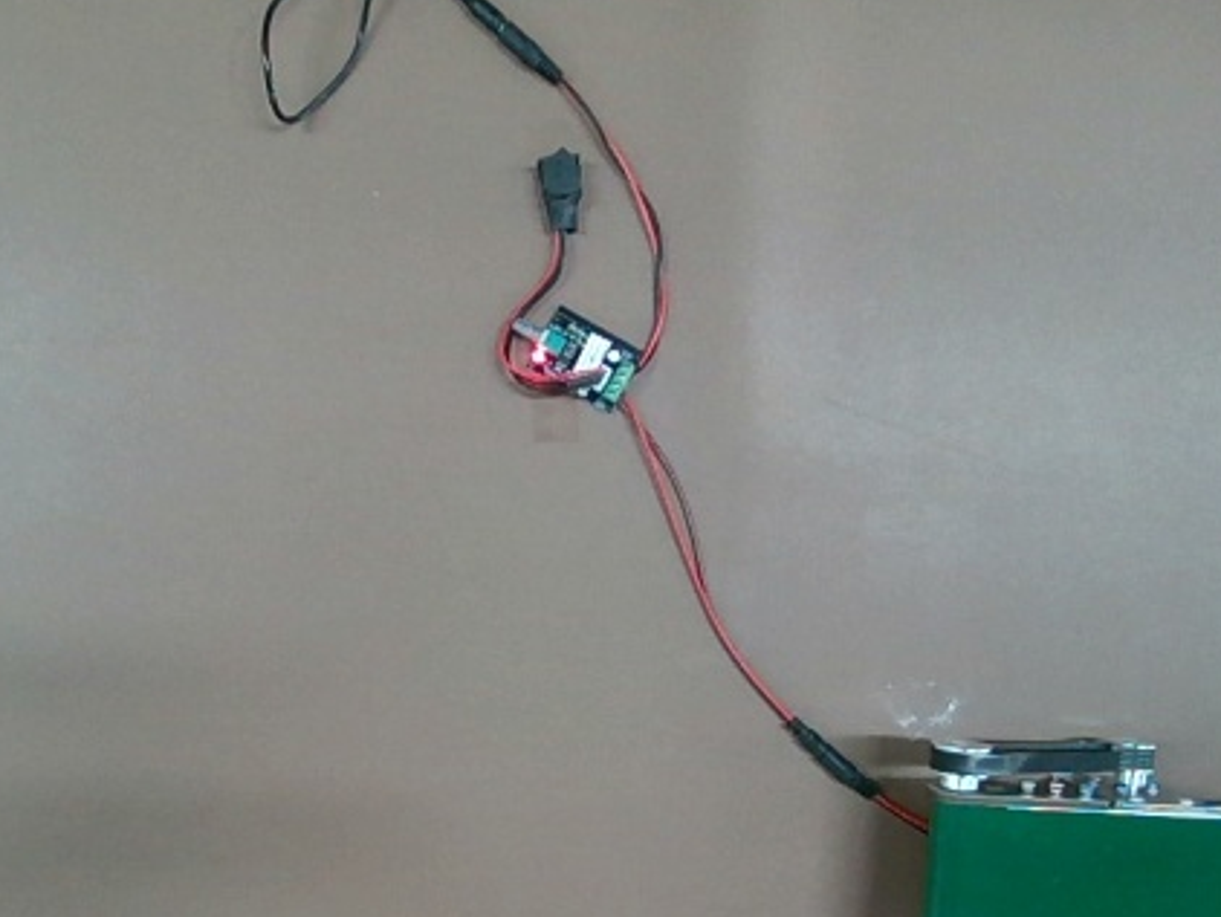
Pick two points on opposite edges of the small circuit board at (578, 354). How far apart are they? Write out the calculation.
True size ≈ 5.2 cm
Endpoints: (537, 330), (627, 383)
Size in the image = √((627 - 537)² + (383 - 330)²) = 104 px
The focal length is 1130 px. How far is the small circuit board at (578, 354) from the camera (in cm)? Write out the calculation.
Depth = focal length × true size / size in the image = 1130 × 5.2 / 104 = 56.5 cm
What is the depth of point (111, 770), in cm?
58.7
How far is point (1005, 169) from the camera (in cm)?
56.5
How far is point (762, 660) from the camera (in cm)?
58.9
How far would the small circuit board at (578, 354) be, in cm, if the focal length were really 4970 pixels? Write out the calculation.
Depth = focal length × true size / size in the image = 4970 × 5.2 / 104 = 248.5 cm
